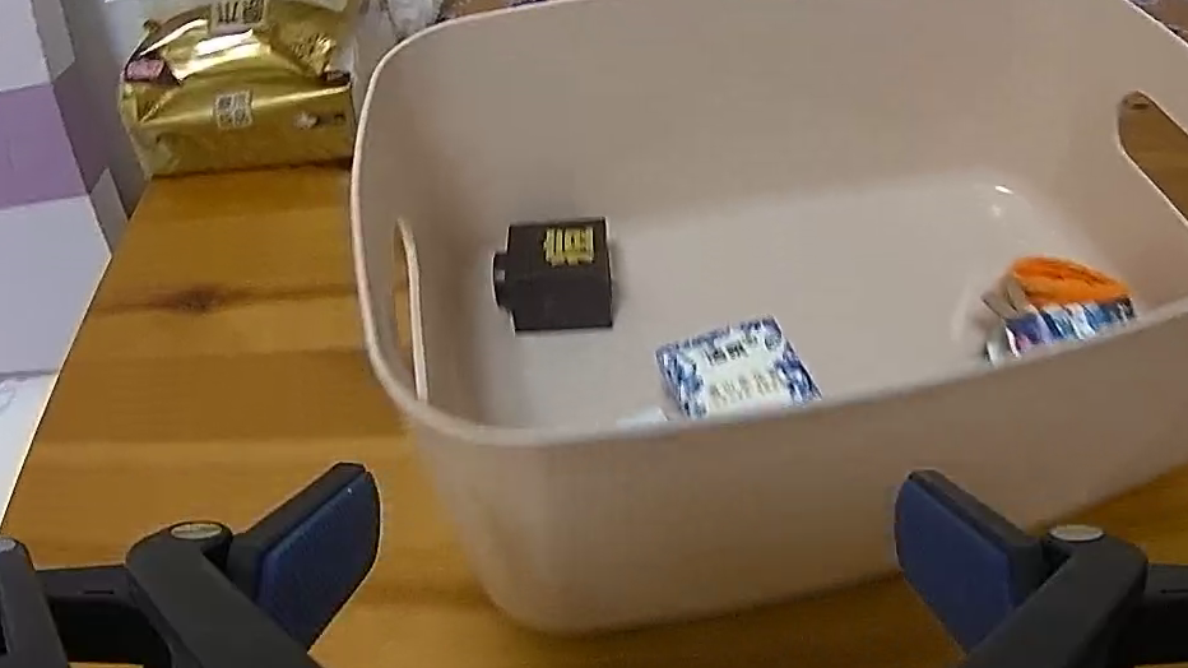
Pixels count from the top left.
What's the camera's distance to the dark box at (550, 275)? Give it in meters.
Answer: It's 0.367 meters away.
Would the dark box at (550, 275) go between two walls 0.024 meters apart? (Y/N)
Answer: N
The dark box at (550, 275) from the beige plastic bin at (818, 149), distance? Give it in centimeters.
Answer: roughly 13.5 centimeters
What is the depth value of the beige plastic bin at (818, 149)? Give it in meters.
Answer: The camera is 0.415 meters from the beige plastic bin at (818, 149).
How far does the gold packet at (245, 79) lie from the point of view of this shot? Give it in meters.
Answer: Its depth is about 0.461 meters.
